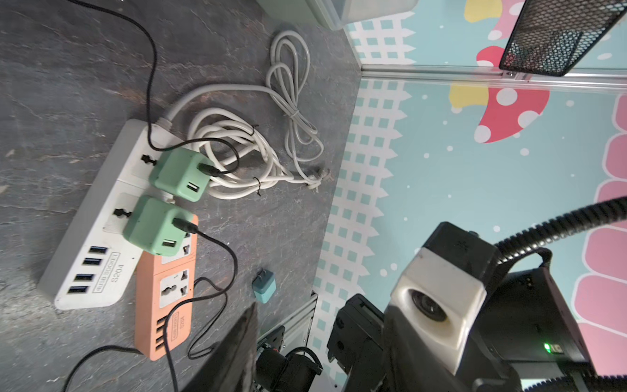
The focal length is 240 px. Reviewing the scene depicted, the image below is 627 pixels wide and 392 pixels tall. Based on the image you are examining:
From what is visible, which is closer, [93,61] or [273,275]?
[93,61]

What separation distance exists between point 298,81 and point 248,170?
193mm

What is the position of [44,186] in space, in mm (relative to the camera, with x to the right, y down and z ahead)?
(-210, -7, 189)

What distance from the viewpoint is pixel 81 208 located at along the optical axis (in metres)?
0.210

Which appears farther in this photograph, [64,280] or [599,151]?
[599,151]

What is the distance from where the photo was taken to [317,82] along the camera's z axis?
0.521 metres

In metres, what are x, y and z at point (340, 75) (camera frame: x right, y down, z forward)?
(0.073, -0.300, 0.618)

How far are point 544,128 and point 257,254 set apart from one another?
76.5cm

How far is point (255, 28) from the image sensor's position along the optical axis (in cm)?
33.5

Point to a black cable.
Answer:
(206, 169)

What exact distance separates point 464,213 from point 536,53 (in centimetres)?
42.1

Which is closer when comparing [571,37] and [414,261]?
[414,261]

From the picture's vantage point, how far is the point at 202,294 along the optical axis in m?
0.359

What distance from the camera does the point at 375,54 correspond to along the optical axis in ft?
2.367

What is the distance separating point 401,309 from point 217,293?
0.338 m

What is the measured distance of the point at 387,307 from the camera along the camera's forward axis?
0.093 m

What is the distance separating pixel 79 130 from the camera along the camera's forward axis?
200 millimetres

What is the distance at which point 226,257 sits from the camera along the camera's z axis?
0.388 m
